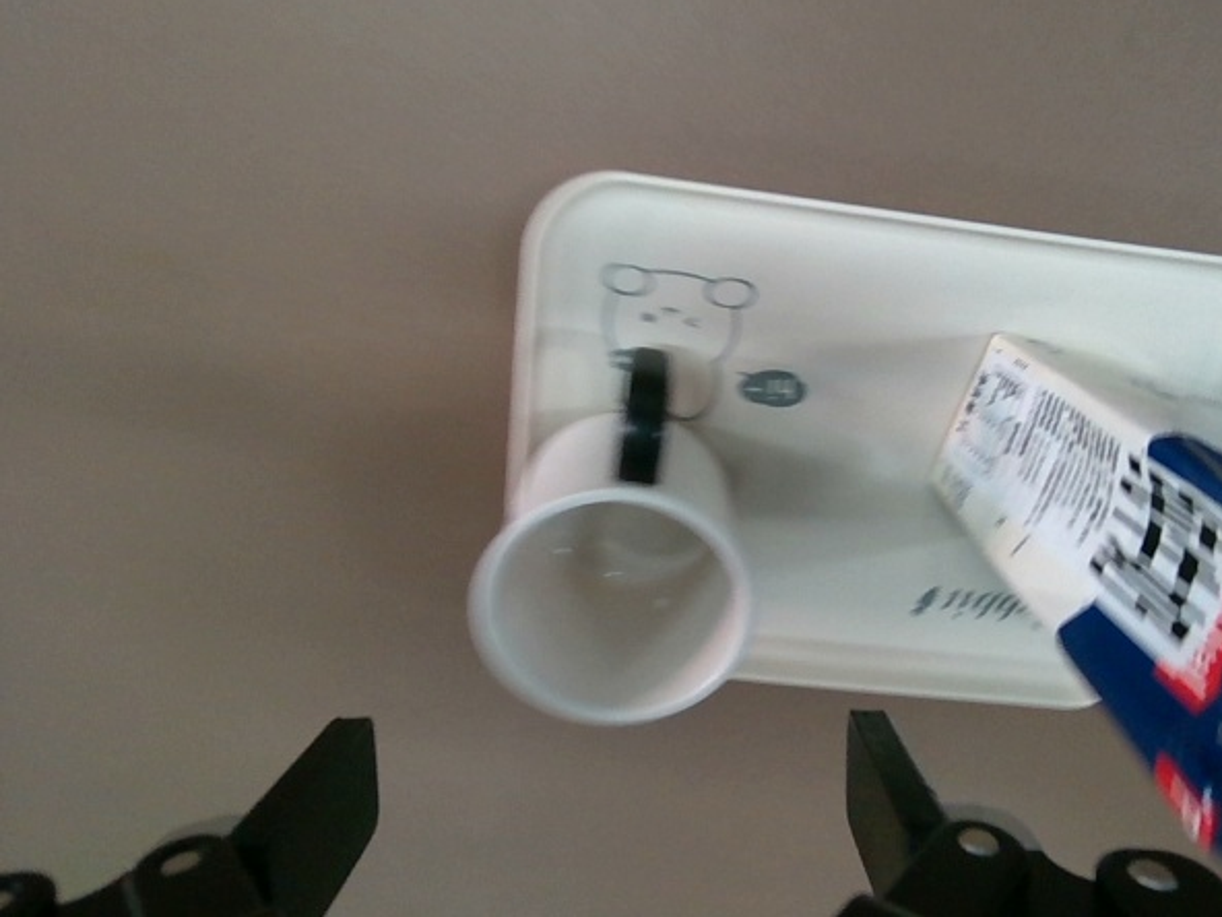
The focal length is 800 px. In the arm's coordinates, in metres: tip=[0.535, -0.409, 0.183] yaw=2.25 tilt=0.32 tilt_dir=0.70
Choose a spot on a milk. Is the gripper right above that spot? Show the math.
Milk: at (1156, 568)
Going straight down, the gripper lands at: (631, 498)
Gap right in the picture ≈ 0.152 m
Gap up in the picture ≈ -0.008 m
Picture right, in the arm's axes = (cos(yaw), sin(yaw)) = (cos(2.25), sin(2.25)) = (-0.628, 0.778)
Picture up, in the arm's axes = (-sin(yaw), cos(yaw)) = (-0.778, -0.628)
Move = gap right × picture right + gap up × picture up = 0.152 × (-0.628, 0.778) + (-0.008) × (-0.778, -0.628) = (-0.089, 0.123) m
New position = tip + move = (0.535, -0.409) + (-0.089, 0.123) = (0.446, -0.286) m
Length of the move = √((-0.089)² + 0.123²) = 0.152 m
Lined up (within 0.02 m)? 0.152 ≥ 0.02, so no
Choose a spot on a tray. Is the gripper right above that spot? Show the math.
Tray: at (865, 300)
Going straight down, the gripper lands at: (631, 498)
Gap right in the picture ≈ 0.092 m
Gap up in the picture ≈ 0.041 m
Picture right, in the arm's axes = (cos(yaw), sin(yaw)) = (cos(2.25), sin(2.25)) = (-0.628, 0.778)
Picture up, in the arm's axes = (-sin(yaw), cos(yaw)) = (-0.778, -0.628)
Move = gap right × picture right + gap up × picture up = 0.092 × (-0.628, 0.778) + 0.041 × (-0.778, -0.628) = (-0.090, 0.046) m
New position = tip + move = (0.535, -0.409) + (-0.090, 0.046) = (0.445, -0.363) m
Length of the move = √((-0.090)² + 0.046²) = 0.101 m
Lined up (within 0.02 m)? 0.101 ≥ 0.02, so no
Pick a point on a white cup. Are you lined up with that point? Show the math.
White cup: at (609, 608)
Going straight down, the gripper lands at: (631, 498)
Gap right in the picture ≈ -0.015 m
Gap up in the picture ≈ -0.088 m
Picture right, in the arm's axes = (cos(yaw), sin(yaw)) = (cos(2.25), sin(2.25)) = (-0.628, 0.778)
Picture up, in the arm's axes = (-sin(yaw), cos(yaw)) = (-0.778, -0.628)
Move = gap right × picture right + gap up × picture up = -0.015 × (-0.628, 0.778) + (-0.088) × (-0.778, -0.628) = (0.078, 0.044) m
New position = tip + move = (0.535, -0.409) + (0.078, 0.044) = (0.613, -0.365) m
Length of the move = √(0.078² + 0.044²) = 0.090 m
Lined up (within 0.02 m)? 0.090 ≥ 0.02, so no
